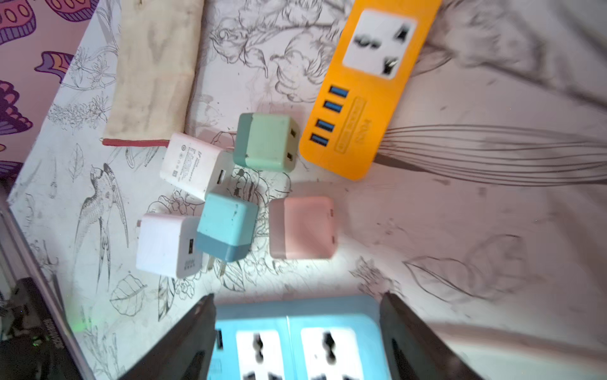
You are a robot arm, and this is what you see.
Input: is it lined up with the blue plug at (x=226, y=227) within 2.9 centimetres or not
Answer yes or no.
Output: no
Input: How far does the hand have to reach forward to get level with the green plug at (x=267, y=141)? Reply in plain English.
Output: Only counting the approach direction, the green plug at (x=267, y=141) is forward of the fingertip plane by 9.9 centimetres.
Input: How far to the side of the end effector does the orange strip at (x=367, y=89) lie? Reply in plain English.
Output: The off-center distance of the orange strip at (x=367, y=89) from the gripper centerline is 4.2 centimetres right.
Input: Looking at the gripper, is the green plug at (x=267, y=141) off to its left or its right? Reply in plain English.
Output: Relative to my fingers, the green plug at (x=267, y=141) is on my left.
Input: left/right + up/down from the gripper axis to the blue power strip at (x=296, y=341)
Reply in plain English.
Output: To point right at the blue power strip at (x=296, y=341), I need to shift 0.2 centimetres left and 5.6 centimetres down.
